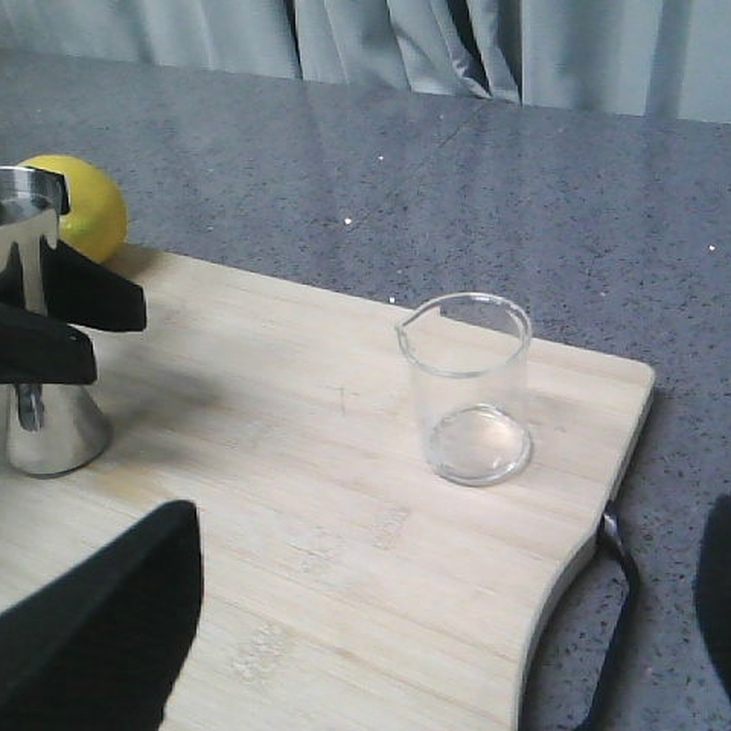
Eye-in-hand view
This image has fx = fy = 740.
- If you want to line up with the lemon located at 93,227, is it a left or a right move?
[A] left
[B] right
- A
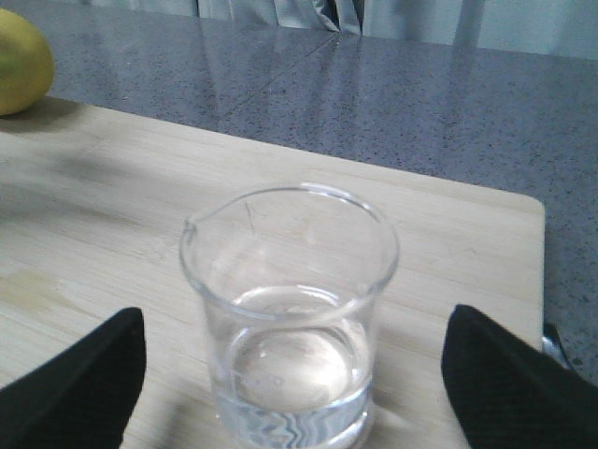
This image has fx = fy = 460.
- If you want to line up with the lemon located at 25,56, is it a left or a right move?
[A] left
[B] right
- A
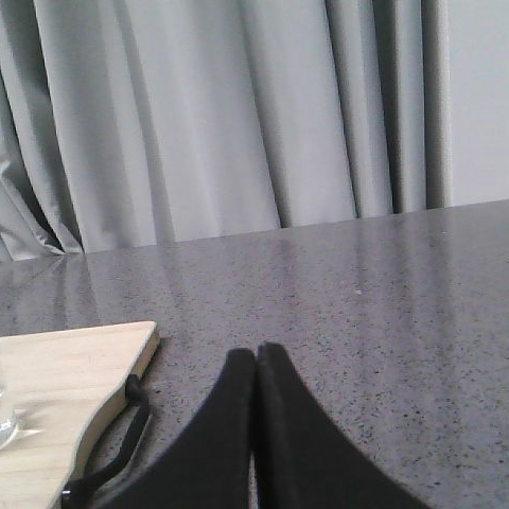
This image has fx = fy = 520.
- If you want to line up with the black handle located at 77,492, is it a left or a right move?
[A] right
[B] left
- B
